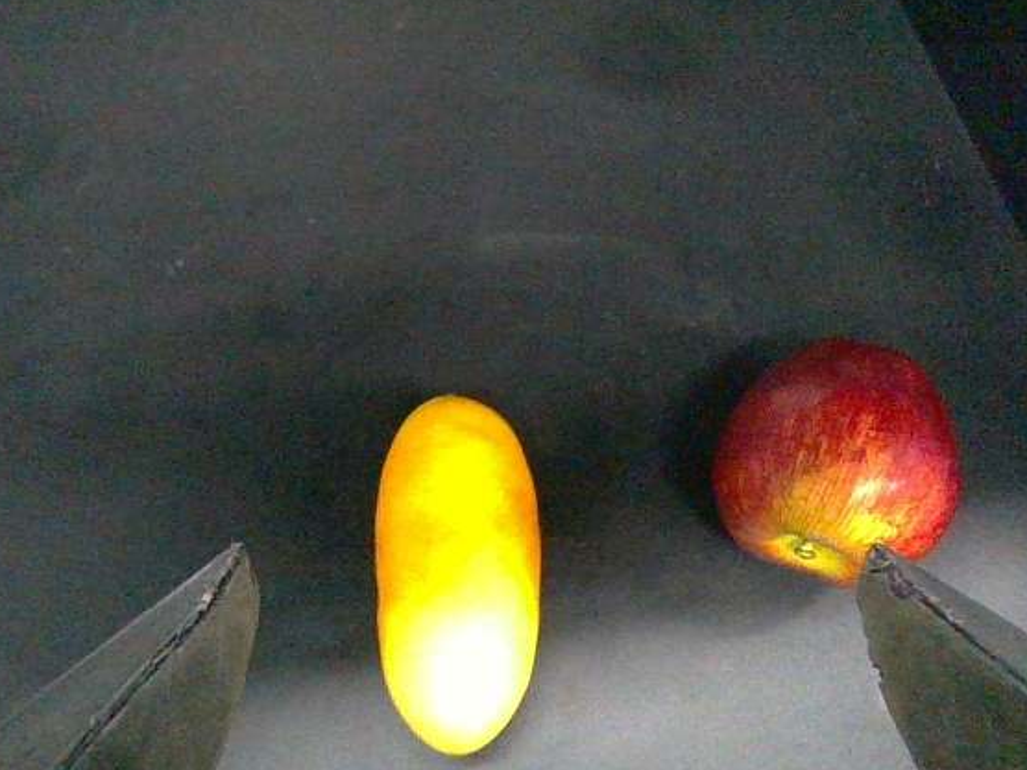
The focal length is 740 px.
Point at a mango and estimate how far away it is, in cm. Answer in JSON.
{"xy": [459, 573], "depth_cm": 22.0}
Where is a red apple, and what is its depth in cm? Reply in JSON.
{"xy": [837, 455], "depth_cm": 22.3}
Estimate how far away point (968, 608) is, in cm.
8.4
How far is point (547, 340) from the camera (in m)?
0.31
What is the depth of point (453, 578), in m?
0.22
